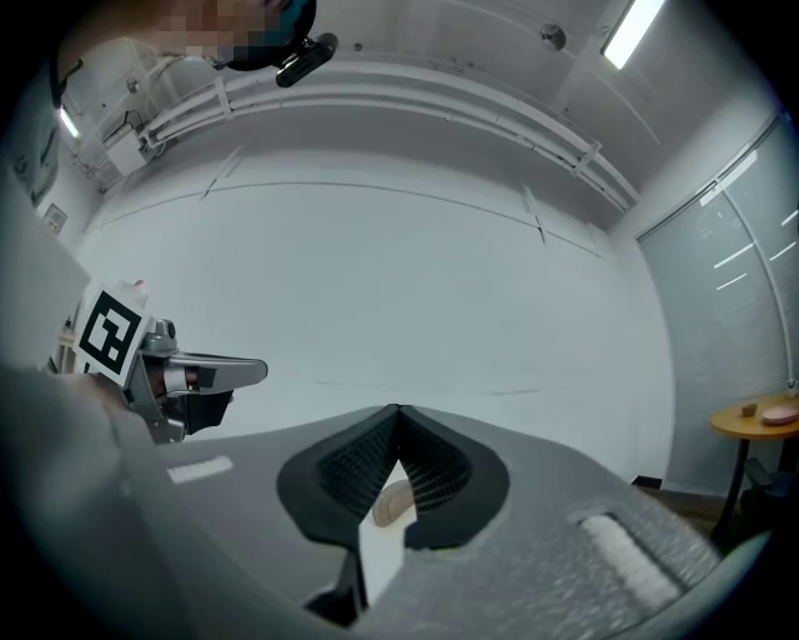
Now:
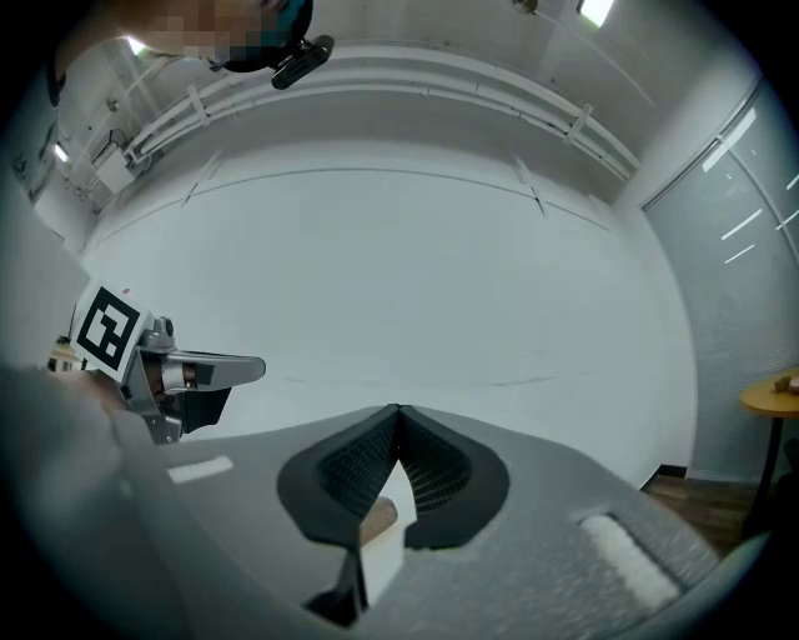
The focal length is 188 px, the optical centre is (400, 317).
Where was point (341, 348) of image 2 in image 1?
[366, 356]
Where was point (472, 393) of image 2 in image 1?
[472, 398]
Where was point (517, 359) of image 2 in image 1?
[510, 372]
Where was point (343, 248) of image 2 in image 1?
[369, 266]
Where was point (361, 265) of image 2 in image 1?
[384, 283]
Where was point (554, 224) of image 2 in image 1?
[552, 253]
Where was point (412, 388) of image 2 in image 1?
[424, 392]
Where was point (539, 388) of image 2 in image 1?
[527, 397]
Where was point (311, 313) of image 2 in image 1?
[339, 323]
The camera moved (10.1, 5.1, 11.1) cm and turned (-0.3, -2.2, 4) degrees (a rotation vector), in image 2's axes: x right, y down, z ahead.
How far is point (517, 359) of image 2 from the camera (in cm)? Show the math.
In image 1: (510, 372)
Lens distortion: too large to triangulate
Depth ≈ 62.8 cm
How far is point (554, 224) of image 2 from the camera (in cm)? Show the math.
In image 1: (552, 253)
Lens distortion: too large to triangulate
Depth ≈ 86.8 cm
